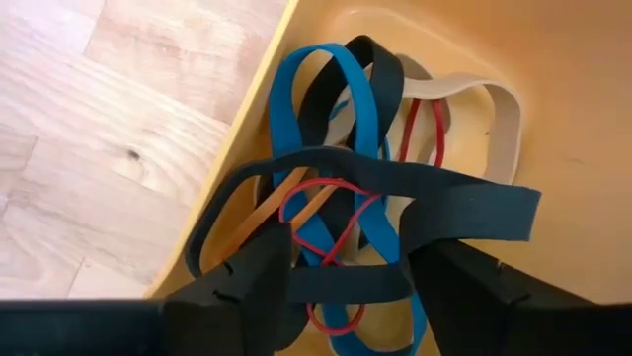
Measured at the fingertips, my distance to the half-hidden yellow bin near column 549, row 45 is 4.7 inches.
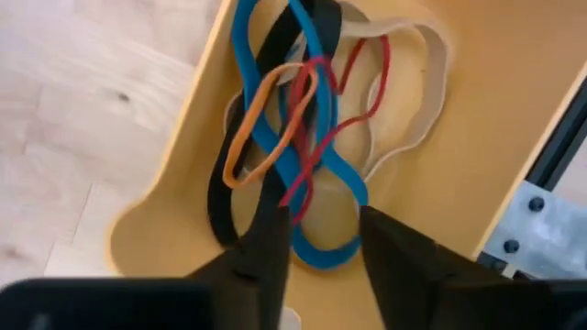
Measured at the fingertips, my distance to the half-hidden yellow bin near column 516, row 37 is 4.7 inches.
